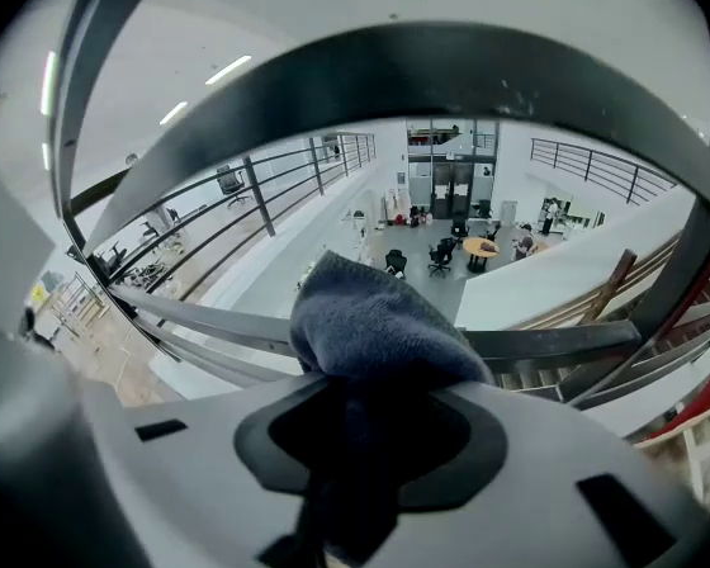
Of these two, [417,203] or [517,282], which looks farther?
[417,203]

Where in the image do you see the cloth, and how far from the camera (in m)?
(374, 322), 0.091 m

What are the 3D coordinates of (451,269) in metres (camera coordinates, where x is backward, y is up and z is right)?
(-5.358, 0.428, 2.925)

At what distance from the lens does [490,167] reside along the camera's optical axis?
580.1cm

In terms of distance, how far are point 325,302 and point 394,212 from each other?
854.9 cm

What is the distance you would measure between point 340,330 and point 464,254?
685.4cm

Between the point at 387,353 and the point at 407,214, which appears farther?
the point at 407,214

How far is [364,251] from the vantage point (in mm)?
5266

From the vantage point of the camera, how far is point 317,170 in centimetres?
252.8

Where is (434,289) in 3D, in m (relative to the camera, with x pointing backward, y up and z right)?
(-4.860, -0.163, 2.110)

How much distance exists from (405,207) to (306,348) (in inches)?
332.01

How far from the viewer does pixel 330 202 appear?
2435 mm

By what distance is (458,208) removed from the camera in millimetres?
7291

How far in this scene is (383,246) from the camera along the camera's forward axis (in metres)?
6.90

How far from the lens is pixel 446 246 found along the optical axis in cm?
448.5

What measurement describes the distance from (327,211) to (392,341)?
251.3 centimetres

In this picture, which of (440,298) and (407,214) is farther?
(407,214)

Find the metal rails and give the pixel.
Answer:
[471,71]

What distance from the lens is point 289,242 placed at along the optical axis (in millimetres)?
1652
